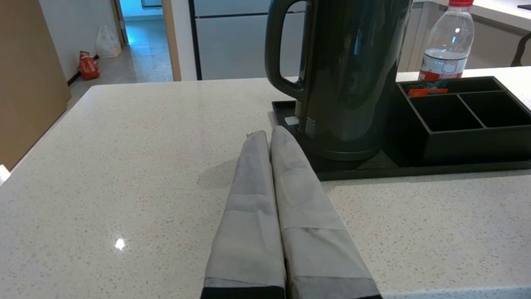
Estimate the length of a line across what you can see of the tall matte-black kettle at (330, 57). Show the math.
True size ~ 18.2 cm
Edges: (265, 43), (396, 72)
Size in pixels = sqrt((396 - 265)**2 + (72 - 43)**2) = 134 px
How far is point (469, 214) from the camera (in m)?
0.412
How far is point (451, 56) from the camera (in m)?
0.525
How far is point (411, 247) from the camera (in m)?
0.373
